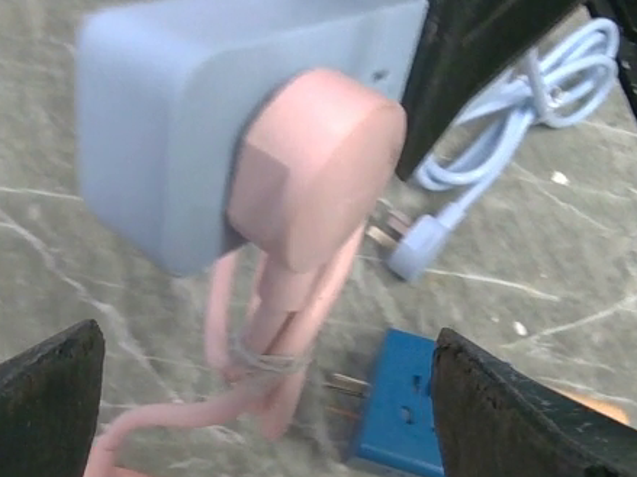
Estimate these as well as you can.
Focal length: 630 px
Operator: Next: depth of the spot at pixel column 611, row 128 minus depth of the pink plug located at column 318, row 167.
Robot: 32.7cm.
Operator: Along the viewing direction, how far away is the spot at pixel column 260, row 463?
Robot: 30.6cm.
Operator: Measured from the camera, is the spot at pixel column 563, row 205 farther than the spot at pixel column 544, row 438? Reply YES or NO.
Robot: YES.
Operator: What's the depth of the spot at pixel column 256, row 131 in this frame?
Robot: 10.5cm.
